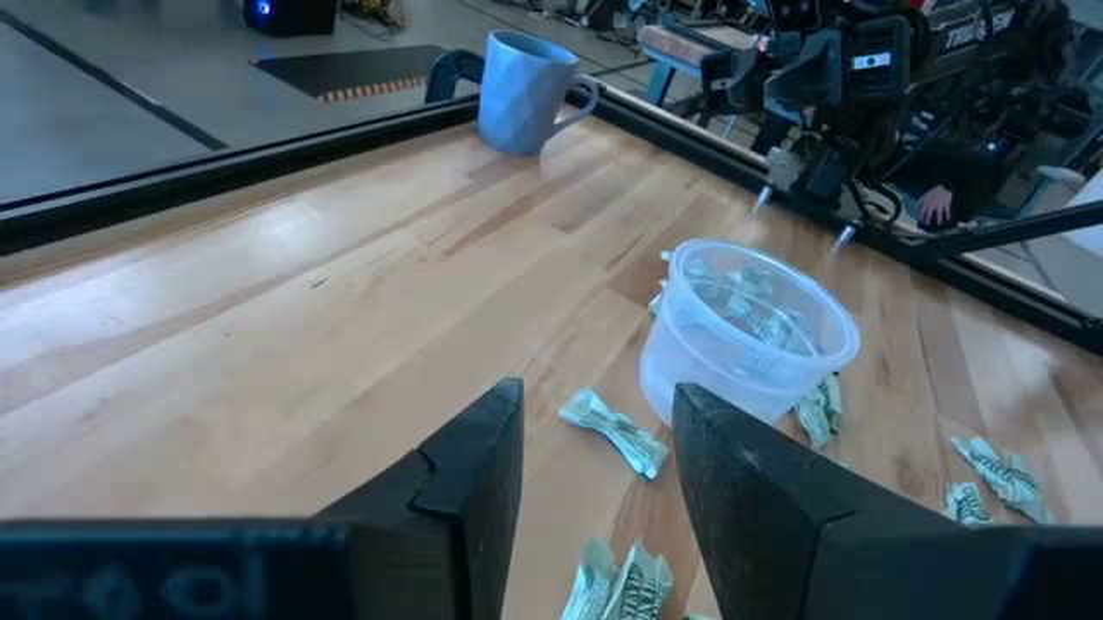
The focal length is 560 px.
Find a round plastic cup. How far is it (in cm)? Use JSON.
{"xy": [748, 345], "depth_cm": 28.3}
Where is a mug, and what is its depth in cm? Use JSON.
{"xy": [529, 76], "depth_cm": 51.6}
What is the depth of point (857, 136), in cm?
63.3
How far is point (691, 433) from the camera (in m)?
0.093
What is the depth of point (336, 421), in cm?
26.1
